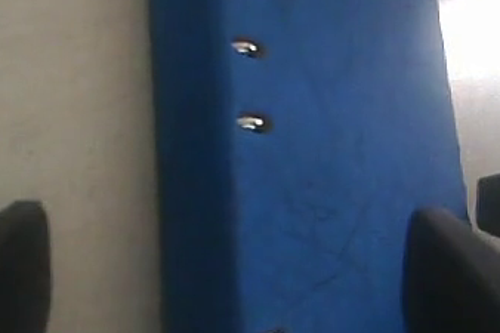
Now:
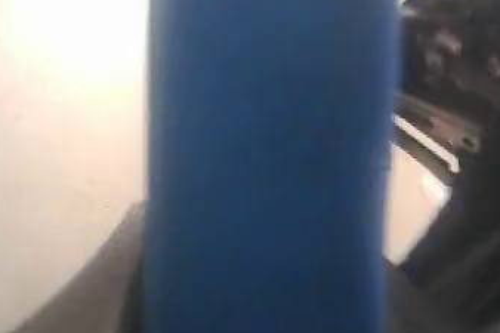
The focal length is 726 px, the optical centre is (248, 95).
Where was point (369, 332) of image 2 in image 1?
on the gripper
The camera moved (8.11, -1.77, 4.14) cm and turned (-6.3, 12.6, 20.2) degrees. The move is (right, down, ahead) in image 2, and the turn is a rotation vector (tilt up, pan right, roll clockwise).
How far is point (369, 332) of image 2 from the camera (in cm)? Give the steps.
Same point in image 1: it moves with the camera, so can't triangulate
Depth by eye ≈ 7.2 cm
